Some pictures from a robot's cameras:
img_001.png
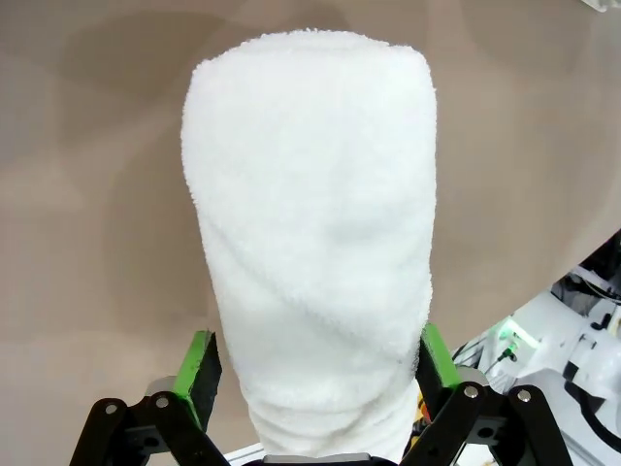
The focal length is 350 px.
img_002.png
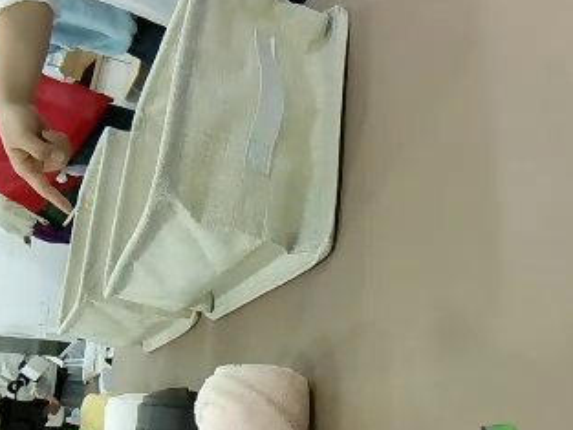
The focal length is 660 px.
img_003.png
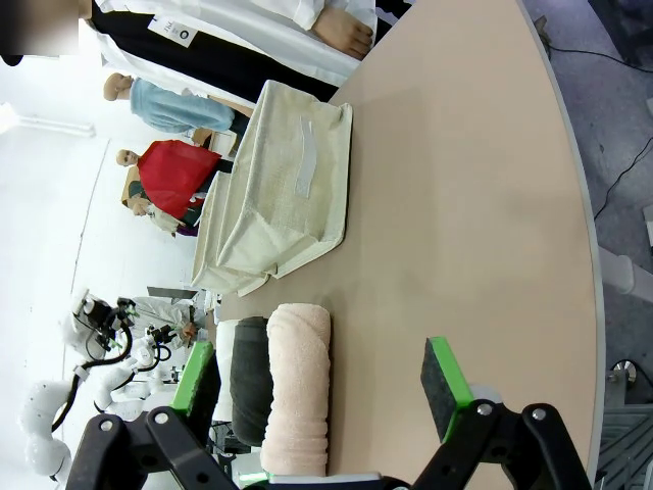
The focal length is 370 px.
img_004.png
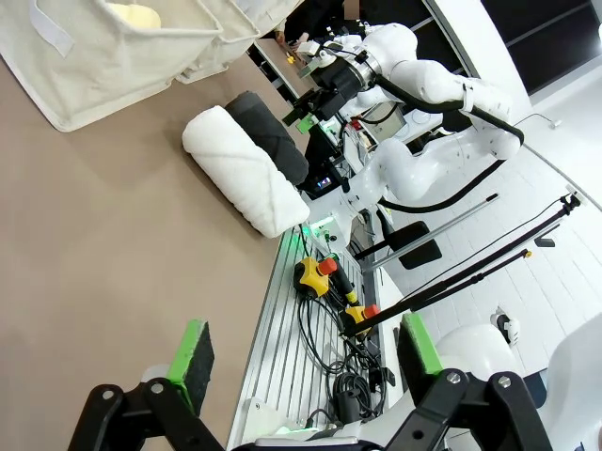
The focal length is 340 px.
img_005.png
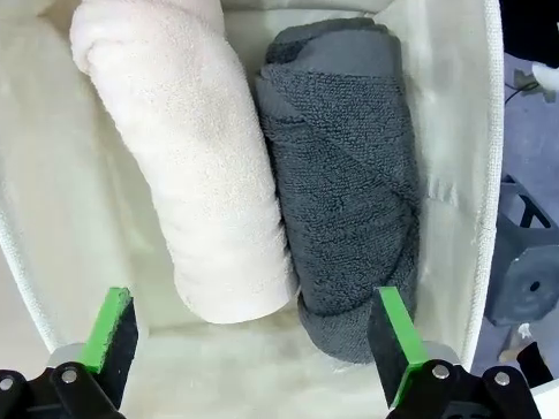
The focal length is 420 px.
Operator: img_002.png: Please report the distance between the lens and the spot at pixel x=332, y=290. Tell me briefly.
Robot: Looks like 45.4 cm.
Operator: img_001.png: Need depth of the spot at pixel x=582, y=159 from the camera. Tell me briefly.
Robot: I'd estimate 28.8 cm.
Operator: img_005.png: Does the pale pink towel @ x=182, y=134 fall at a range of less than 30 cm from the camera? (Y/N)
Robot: Y
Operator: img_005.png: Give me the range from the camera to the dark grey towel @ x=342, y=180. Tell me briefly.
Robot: About 21.2 cm from the camera.
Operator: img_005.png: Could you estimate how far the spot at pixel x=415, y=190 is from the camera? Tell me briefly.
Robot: 22.8 cm, roughly.
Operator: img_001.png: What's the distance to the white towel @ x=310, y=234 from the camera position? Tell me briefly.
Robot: The depth is 9.9 cm.
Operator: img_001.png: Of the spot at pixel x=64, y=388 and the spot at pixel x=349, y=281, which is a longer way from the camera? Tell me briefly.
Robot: That would be the spot at pixel x=64, y=388.
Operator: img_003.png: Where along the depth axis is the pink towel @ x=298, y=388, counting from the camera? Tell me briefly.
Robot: I'd estimate 39.8 cm.
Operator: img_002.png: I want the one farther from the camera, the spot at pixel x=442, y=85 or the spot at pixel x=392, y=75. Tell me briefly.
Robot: The spot at pixel x=392, y=75 is more distant.
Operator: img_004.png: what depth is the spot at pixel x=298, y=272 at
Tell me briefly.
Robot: The spot at pixel x=298, y=272 sits about 85.4 cm away.
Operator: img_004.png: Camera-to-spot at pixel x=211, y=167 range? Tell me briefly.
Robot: About 45.4 cm.
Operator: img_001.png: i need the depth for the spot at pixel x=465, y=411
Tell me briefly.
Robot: 8.2 cm from the camera.
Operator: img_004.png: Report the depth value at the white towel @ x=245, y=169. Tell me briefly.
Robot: That's 46.0 cm.
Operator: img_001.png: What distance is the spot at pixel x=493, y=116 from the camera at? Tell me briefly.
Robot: The depth is 20.7 cm.
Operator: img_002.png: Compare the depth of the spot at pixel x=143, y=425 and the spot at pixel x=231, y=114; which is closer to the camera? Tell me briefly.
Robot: The closer one is the spot at pixel x=231, y=114.
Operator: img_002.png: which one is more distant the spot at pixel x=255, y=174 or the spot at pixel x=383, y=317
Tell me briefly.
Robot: The spot at pixel x=255, y=174 lies farther out.
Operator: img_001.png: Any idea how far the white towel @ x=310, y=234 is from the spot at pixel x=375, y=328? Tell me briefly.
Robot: Approximately 4.0 cm.
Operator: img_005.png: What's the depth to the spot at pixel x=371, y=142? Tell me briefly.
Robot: Roughly 20.5 cm from the viewpoint.
